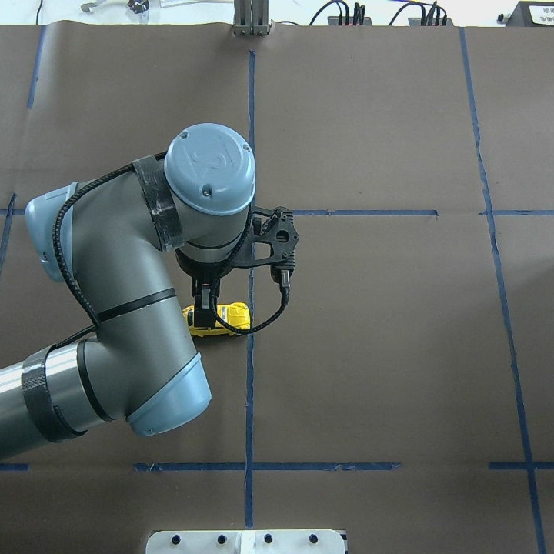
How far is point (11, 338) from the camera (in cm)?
82.0
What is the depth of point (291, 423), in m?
0.78
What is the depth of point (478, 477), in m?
0.76
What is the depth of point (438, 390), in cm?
79.6
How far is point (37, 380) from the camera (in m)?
0.44
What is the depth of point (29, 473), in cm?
75.2
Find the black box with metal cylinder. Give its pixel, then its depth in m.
(545, 13), 1.098 m
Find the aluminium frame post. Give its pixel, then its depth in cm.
(250, 18), 99.2 cm
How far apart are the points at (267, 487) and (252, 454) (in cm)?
4.8
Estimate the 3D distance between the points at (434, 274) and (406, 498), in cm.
34.0
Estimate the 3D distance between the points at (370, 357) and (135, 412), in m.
0.46
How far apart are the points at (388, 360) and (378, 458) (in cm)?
14.4
